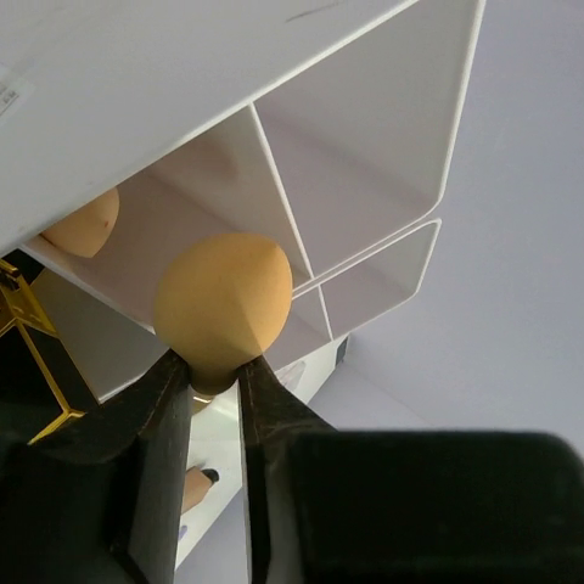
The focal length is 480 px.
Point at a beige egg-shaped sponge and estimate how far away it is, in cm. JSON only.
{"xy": [223, 298], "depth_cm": 11.6}
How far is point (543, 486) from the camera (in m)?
0.03
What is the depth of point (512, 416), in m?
0.70
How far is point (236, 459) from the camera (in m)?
0.75
